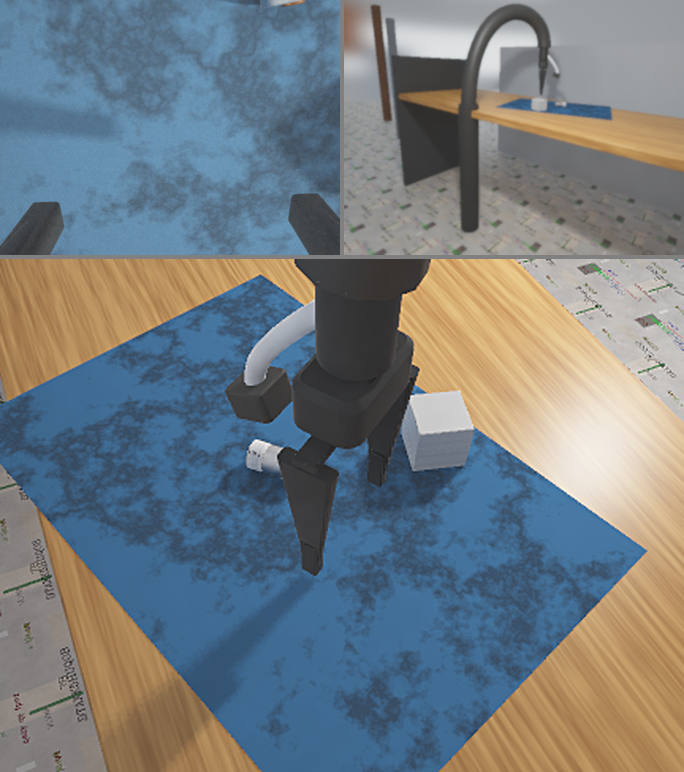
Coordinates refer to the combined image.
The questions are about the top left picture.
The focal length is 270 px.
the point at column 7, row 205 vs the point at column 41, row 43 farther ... The point at column 7, row 205
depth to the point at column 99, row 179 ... 156 millimetres
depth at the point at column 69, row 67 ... 134 millimetres
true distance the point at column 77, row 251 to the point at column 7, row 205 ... 52 millimetres
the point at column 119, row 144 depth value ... 149 millimetres
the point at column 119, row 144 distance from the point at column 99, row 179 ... 26 millimetres
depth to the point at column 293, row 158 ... 155 millimetres
